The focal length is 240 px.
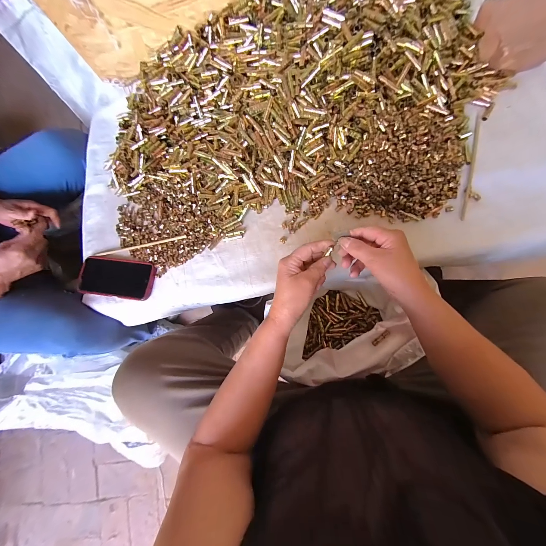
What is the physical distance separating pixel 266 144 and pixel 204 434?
485mm

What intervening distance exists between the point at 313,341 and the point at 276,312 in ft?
0.891

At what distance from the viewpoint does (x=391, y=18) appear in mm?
380

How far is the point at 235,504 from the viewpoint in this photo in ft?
0.776

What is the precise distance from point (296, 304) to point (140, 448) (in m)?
0.738

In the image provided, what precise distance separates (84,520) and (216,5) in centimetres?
147.1

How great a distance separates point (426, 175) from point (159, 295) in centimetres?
55.0

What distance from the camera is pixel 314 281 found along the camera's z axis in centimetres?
35.4

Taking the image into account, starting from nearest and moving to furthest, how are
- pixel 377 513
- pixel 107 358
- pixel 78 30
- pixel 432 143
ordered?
1. pixel 377 513
2. pixel 432 143
3. pixel 78 30
4. pixel 107 358

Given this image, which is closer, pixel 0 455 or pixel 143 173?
pixel 143 173

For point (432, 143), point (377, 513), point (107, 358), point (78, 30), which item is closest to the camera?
point (377, 513)

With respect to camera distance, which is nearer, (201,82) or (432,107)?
(432,107)

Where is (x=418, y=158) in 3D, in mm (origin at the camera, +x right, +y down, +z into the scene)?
(253, -199, 421)

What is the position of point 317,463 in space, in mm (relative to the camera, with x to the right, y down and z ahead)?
(49, 207, 263)

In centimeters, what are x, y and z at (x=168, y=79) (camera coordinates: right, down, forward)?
(-22.5, -41.8, 52.2)

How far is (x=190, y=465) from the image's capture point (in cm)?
30.2

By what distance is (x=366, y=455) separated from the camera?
0.252 m

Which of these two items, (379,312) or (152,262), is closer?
(152,262)

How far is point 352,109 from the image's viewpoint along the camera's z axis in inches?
16.08

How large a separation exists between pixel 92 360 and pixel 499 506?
890mm

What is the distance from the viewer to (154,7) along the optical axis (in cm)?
45.2

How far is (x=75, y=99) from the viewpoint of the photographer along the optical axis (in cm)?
57.8

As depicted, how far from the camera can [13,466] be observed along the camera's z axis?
2.669 feet
